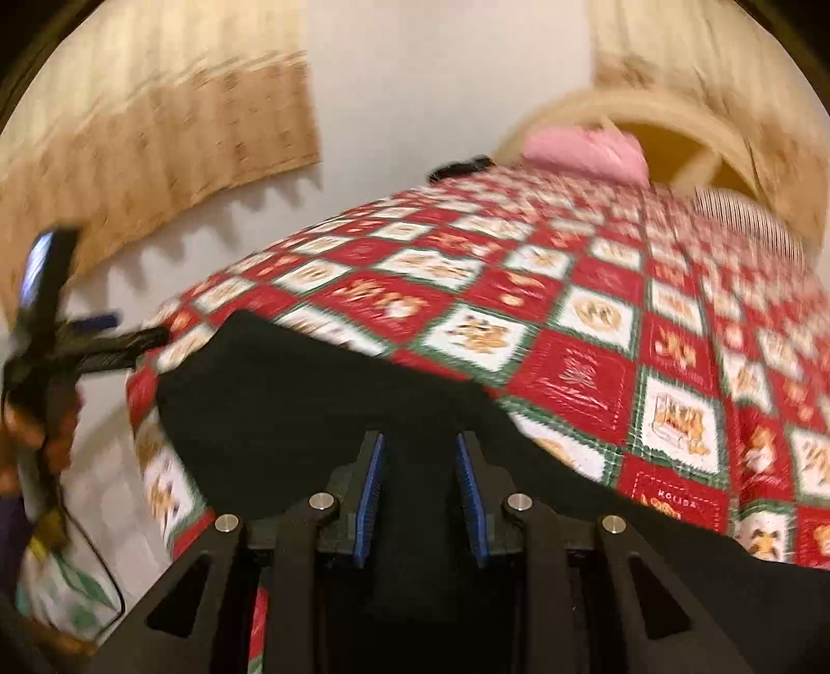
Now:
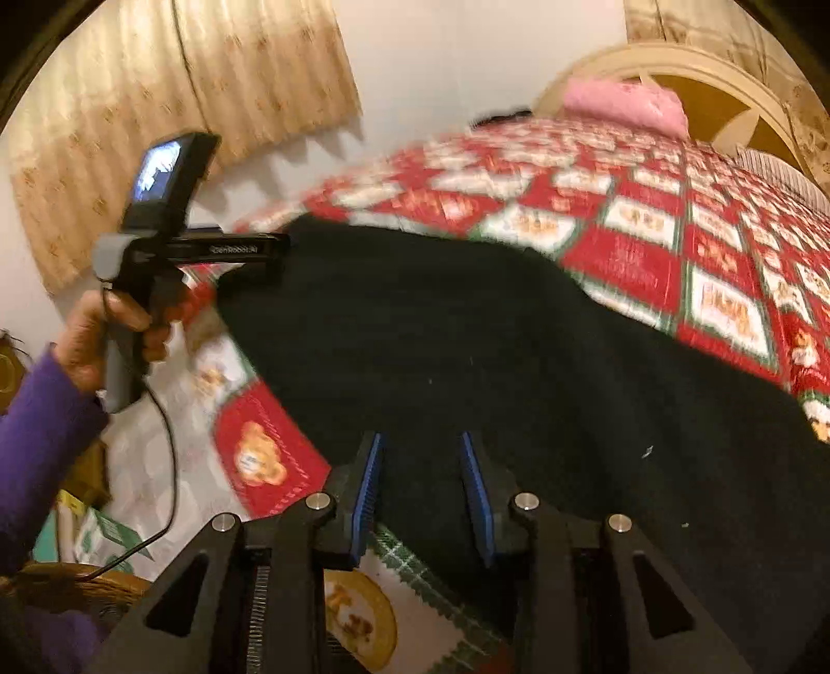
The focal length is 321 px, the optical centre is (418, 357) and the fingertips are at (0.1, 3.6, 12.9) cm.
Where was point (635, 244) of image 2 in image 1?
[588, 353]
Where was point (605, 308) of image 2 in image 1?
[546, 455]
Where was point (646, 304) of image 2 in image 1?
[591, 439]
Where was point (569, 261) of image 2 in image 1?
[514, 388]
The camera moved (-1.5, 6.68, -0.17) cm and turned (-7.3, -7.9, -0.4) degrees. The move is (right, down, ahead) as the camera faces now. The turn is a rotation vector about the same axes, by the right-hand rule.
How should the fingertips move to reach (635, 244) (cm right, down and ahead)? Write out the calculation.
Same point in image 1: (588, 353)
Lens distortion: too large to triangulate
Depth ≈ 22.0 cm
Right of the camera ≈ 19.0 cm
Down from the camera ≈ -9.8 cm
Offset = (right, down, depth) − fingertips = (19.0, -9.8, 22.0) − (0.1, 3.6, 12.9) = (18.9, -13.4, 9.1) cm
Would closing now pinch that exact spot? no
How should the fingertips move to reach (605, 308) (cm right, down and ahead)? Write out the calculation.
Same point in image 1: (546, 455)
Lens distortion: too large to triangulate
Depth ≈ 15.9 cm
Right of the camera ≈ 10.6 cm
Down from the camera ≈ -2.8 cm
Offset = (right, down, depth) − fingertips = (10.6, -2.8, 15.9) − (0.1, 3.6, 12.9) = (10.5, -6.4, 3.0) cm
Would closing now pinch that exact spot? no
